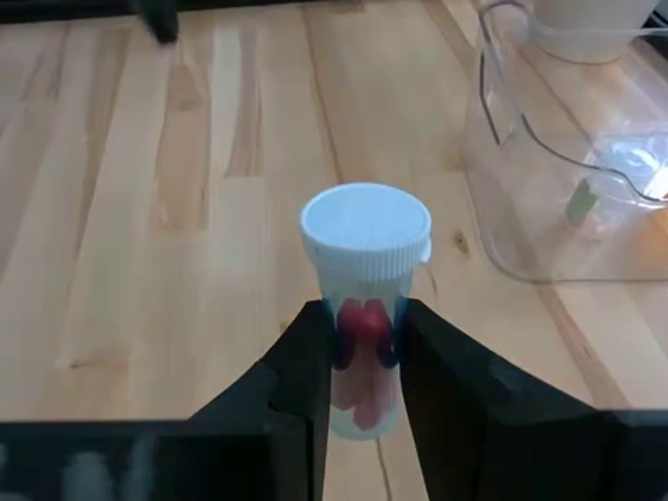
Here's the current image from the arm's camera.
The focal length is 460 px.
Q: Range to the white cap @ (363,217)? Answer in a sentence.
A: It's 8.9 cm away.
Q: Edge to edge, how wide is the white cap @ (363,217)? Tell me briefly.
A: Around 2.4 cm, I'd say.
